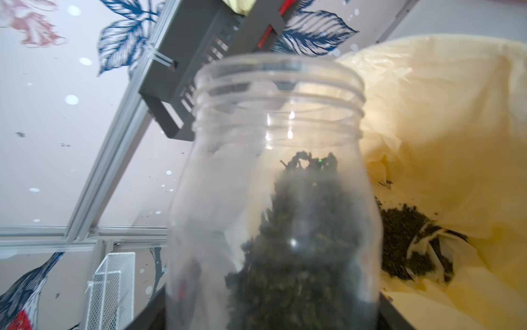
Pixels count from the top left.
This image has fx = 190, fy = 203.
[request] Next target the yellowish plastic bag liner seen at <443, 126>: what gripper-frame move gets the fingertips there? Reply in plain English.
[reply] 20.2 centimetres to the right, 2.7 centimetres up and 13.8 centimetres forward, relative to the hand.
